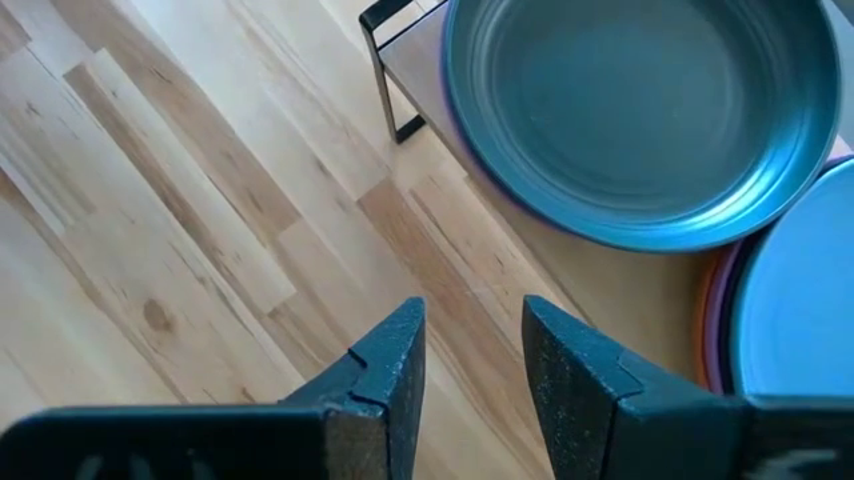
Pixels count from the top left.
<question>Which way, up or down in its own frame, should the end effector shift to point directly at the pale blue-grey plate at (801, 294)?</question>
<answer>down</answer>
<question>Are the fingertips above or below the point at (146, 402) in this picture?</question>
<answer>above</answer>
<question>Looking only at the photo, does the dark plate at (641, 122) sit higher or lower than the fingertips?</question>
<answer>higher</answer>
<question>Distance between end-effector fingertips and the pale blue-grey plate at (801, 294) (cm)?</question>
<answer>19.7 cm</answer>
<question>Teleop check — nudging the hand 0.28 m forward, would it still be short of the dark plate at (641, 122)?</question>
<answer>no</answer>
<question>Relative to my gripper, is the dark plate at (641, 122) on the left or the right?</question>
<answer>right</answer>
